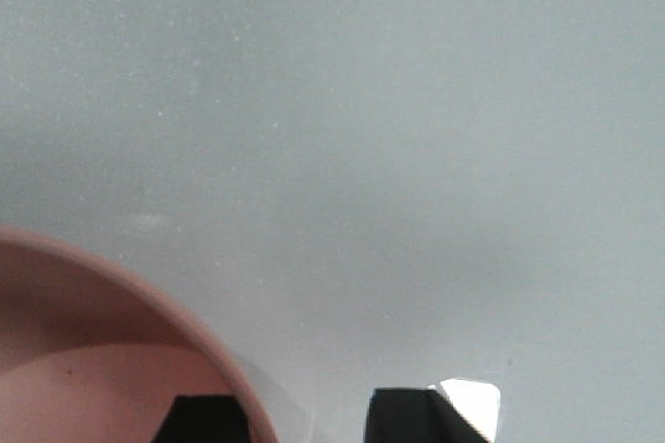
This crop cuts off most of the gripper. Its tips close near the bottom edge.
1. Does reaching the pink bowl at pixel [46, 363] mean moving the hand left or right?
left
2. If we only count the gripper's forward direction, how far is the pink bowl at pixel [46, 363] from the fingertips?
roughly 48 mm
